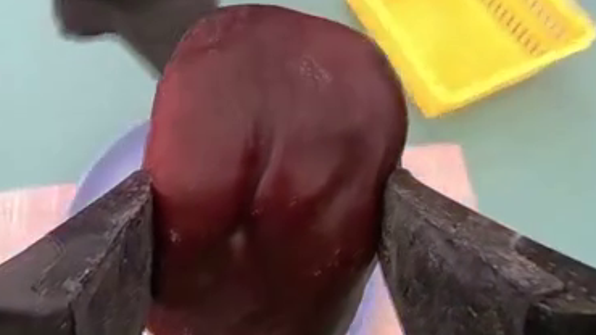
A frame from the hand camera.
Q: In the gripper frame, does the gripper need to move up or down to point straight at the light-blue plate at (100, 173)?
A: down
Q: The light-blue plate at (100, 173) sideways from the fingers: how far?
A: left: 93 millimeters
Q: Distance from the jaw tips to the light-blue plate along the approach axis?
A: 214 millimeters
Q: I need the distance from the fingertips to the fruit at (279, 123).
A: 26 millimeters
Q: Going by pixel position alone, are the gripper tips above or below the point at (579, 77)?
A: below
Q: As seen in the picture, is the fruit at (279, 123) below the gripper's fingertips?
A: no
